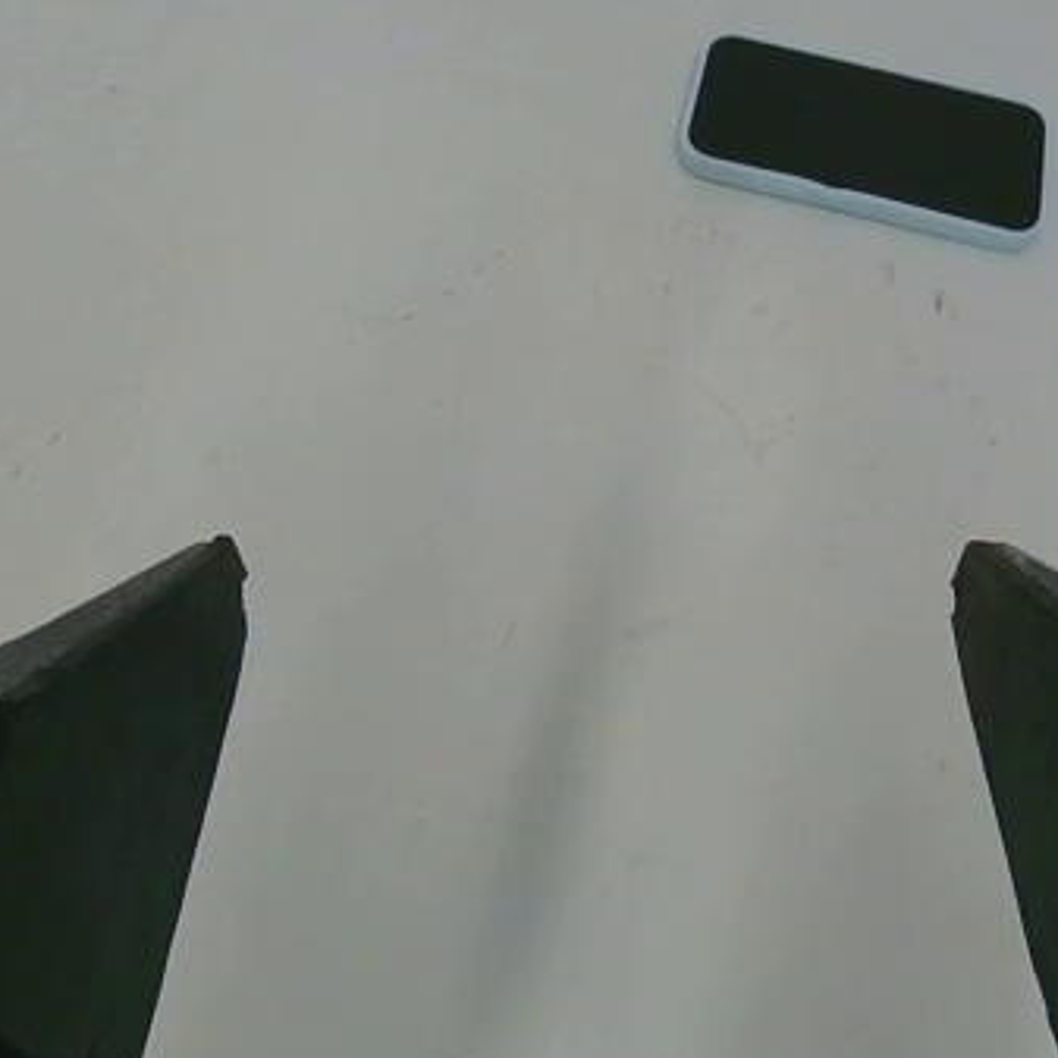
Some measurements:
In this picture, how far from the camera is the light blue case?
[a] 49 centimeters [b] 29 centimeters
[a] 49 centimeters
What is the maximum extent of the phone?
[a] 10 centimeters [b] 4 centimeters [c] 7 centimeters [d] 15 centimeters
[d] 15 centimeters
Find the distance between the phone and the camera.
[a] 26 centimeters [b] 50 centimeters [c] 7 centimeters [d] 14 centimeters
[b] 50 centimeters
